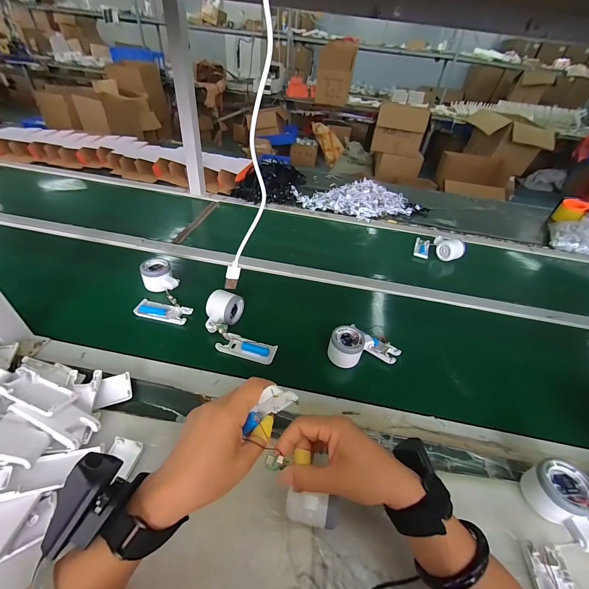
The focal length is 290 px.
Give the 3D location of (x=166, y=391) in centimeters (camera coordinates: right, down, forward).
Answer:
(-19.2, 14.5, 42.8)

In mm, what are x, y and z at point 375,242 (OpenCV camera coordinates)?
(246, -157, 870)

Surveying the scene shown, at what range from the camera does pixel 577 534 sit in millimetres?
321

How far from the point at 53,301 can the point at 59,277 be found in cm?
6.6

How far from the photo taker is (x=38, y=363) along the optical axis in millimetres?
440

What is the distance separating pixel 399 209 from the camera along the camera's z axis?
104.2cm

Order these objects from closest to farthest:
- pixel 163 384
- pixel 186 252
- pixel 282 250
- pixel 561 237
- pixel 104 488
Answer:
pixel 104 488 < pixel 163 384 < pixel 186 252 < pixel 282 250 < pixel 561 237

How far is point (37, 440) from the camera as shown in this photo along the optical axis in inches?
13.34

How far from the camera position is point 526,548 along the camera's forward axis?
32.8 cm

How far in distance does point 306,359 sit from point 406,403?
22.8 cm

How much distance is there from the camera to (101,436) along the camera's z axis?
1.229ft

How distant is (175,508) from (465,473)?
0.376m

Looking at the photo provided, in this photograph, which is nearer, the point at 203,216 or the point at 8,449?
the point at 8,449

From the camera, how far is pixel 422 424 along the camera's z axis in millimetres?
436

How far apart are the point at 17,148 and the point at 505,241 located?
182.6cm

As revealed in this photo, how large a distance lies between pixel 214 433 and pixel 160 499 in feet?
0.201

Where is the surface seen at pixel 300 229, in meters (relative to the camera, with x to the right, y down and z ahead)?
(0.019, -0.197, 0.870)

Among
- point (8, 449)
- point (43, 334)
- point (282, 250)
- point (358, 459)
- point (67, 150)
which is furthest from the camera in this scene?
point (67, 150)

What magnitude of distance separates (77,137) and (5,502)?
1.417 meters

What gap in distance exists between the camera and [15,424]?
0.341 m

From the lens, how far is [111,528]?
0.713 feet

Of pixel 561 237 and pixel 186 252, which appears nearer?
pixel 186 252
